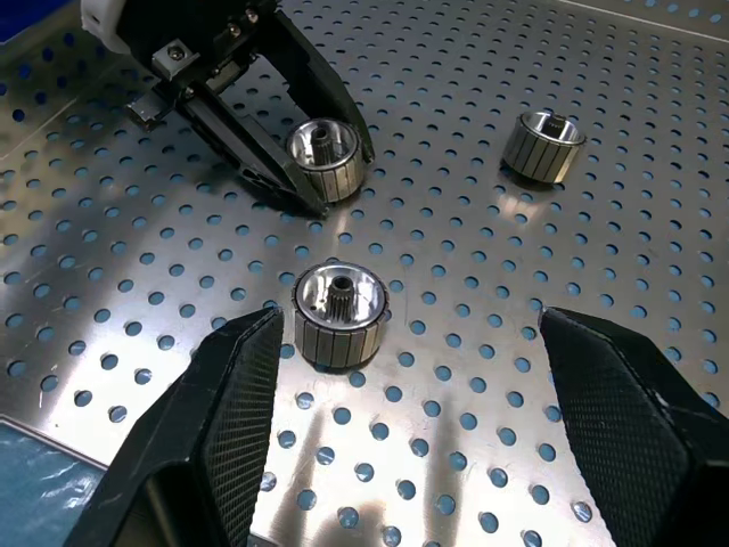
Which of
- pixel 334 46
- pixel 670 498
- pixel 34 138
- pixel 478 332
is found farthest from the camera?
pixel 334 46

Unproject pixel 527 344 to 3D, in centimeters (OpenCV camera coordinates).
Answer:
(7.2, 2.9, 18.9)

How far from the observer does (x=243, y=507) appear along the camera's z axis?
2.86 inches

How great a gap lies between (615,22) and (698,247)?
206mm

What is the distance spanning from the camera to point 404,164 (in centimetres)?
23.7

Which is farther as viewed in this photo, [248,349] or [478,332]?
[478,332]

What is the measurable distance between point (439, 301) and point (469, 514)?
83 millimetres

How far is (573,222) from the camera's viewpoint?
0.736 ft

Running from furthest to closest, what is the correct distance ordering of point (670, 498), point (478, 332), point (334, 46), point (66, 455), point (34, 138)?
point (334, 46)
point (34, 138)
point (478, 332)
point (66, 455)
point (670, 498)

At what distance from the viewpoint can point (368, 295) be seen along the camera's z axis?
0.544 feet

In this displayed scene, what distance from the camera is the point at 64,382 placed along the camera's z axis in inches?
6.55

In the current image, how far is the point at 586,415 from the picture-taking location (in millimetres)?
83

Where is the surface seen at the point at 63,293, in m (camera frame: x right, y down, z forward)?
(-0.121, 0.008, 0.186)

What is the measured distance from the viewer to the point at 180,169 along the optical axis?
0.23 meters

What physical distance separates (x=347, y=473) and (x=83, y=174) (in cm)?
18.8

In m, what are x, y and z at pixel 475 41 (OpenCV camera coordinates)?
(0.081, -0.158, 0.301)

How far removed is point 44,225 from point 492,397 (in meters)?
0.21

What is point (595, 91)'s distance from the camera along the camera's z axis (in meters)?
0.28

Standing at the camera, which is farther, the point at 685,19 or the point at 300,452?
the point at 685,19

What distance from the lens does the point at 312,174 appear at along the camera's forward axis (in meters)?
0.21

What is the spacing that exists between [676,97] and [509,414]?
24.6 cm

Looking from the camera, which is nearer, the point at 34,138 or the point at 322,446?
the point at 322,446

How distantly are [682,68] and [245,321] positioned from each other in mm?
356
